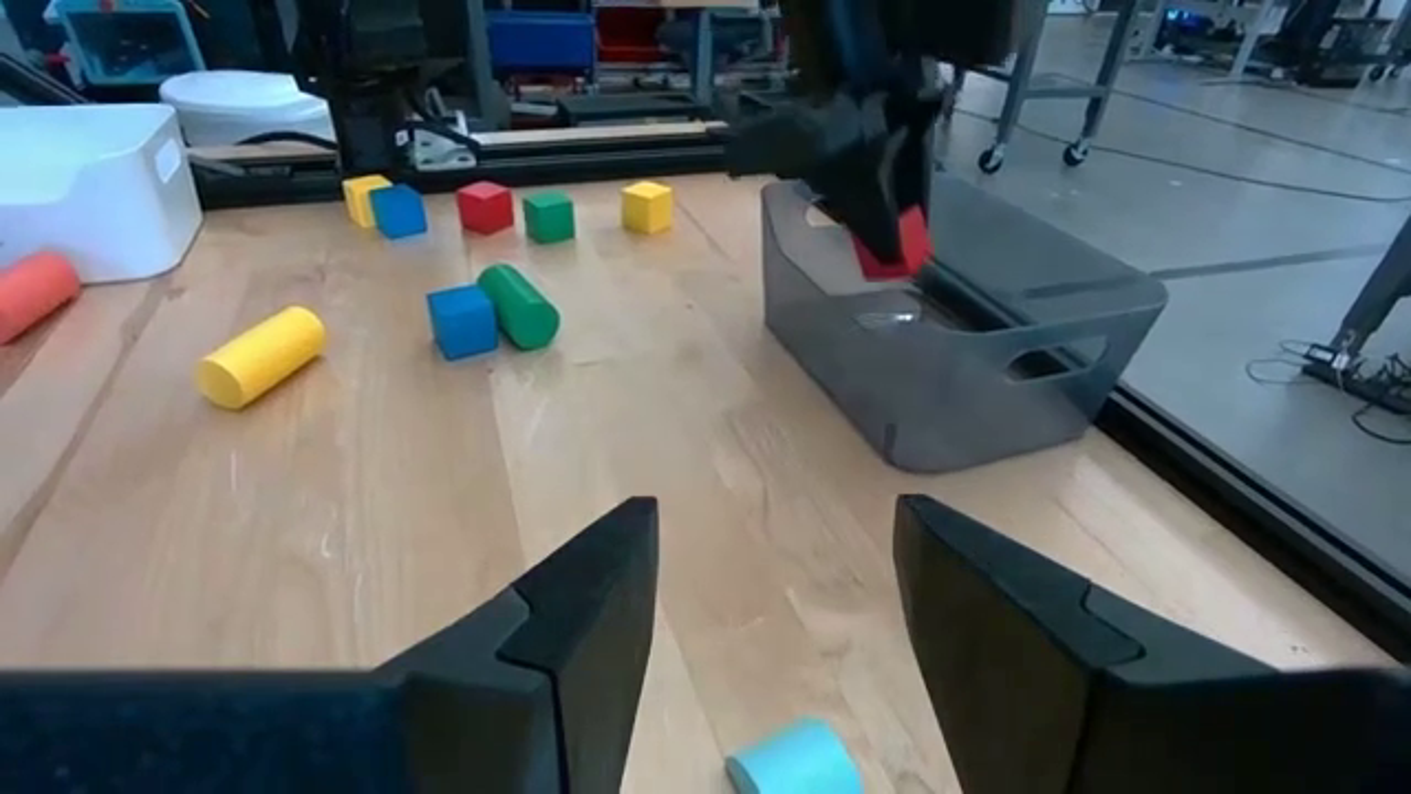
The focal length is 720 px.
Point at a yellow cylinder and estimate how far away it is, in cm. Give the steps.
Location: (261, 356)
Edge pixels: (205, 394), (320, 320)
Span in the image = √((320 − 205)² + (394 − 320)²) = 137 px
Physical span ≈ 6.7 cm
Depth = focal length × physical span ÷ span in the image = 720 × 6.7 ÷ 137 = 35.2 cm
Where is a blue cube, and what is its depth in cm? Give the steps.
Location: (457, 307)
Edge pixels: (455, 287), (471, 356)
Span in the image = √((471 − 455)² + (356 − 287)²) = 71 px
Physical span ≈ 4.0 cm
Depth = focal length × physical span ÷ span in the image = 720 × 4.0 ÷ 71 = 40.6 cm
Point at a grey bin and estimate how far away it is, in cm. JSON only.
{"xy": [966, 367], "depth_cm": 30.4}
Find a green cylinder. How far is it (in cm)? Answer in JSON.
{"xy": [525, 316], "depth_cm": 40.8}
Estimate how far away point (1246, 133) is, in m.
4.241
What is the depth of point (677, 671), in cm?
25.1
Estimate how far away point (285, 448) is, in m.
0.338
